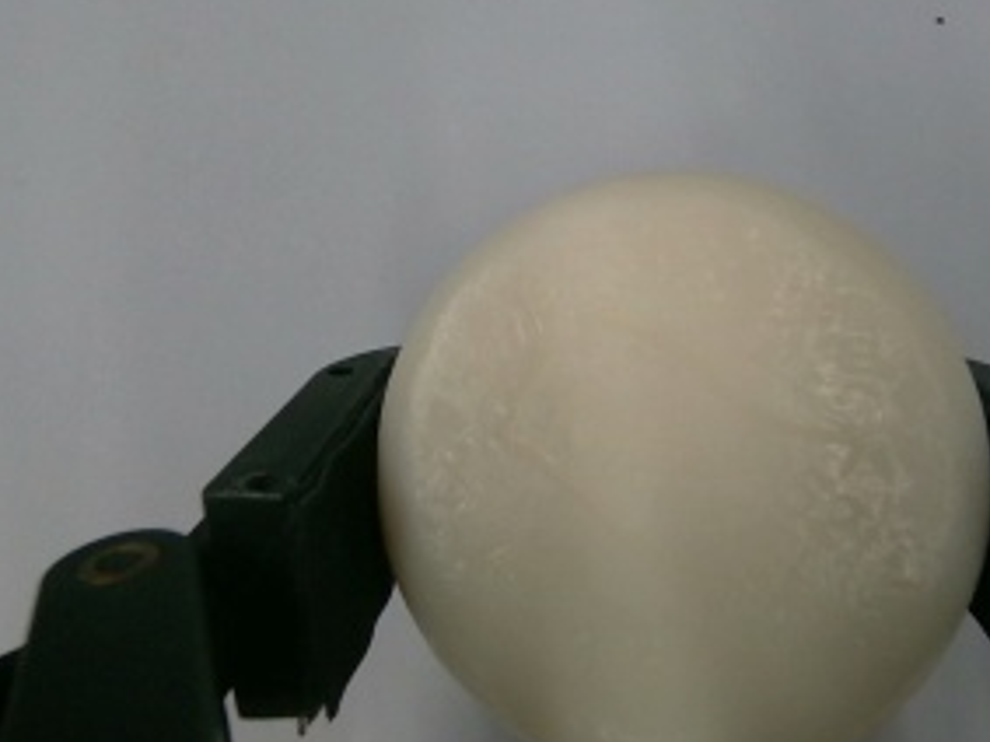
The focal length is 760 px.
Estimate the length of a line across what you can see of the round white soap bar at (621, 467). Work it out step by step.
True size: about 5.5 cm
Endpoints: (383, 467), (988, 467)
Size in pixels = 988 - 383 = 605 px
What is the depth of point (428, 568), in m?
0.066
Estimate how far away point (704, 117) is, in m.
0.127
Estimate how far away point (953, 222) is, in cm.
12.2
